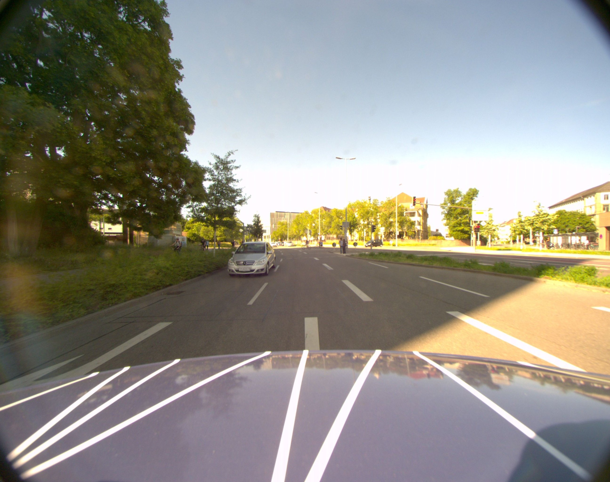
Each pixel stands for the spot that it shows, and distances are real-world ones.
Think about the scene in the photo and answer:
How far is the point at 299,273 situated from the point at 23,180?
12.0 meters

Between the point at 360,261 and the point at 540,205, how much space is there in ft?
81.2

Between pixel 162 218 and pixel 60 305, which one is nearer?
pixel 60 305

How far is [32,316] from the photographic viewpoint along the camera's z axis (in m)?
3.85

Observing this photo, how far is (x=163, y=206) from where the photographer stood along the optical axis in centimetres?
1560

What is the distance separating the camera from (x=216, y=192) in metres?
13.1

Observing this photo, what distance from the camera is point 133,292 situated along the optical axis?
18.8 ft

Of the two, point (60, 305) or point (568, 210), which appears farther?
point (568, 210)

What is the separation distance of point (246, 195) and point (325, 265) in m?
7.23

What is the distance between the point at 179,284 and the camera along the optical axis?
7.86m

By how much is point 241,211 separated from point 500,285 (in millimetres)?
13818

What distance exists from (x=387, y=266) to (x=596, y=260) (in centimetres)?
1545

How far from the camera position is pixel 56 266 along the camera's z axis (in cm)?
1090

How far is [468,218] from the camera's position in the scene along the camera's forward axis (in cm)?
7511

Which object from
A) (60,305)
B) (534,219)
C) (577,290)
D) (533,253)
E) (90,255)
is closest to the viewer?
(60,305)

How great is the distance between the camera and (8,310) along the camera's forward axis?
12.9ft

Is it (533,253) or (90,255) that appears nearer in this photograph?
(90,255)

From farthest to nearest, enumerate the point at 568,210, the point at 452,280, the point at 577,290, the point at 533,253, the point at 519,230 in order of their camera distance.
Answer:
1. the point at 568,210
2. the point at 519,230
3. the point at 533,253
4. the point at 452,280
5. the point at 577,290

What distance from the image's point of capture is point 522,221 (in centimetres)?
3034

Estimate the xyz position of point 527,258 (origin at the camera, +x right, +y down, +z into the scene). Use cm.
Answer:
(1657, 110, 1604)

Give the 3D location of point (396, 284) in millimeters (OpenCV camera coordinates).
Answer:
(3214, 1468, 7595)

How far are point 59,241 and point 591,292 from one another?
32177 millimetres

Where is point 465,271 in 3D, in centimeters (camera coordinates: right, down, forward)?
(696, 123, 937)
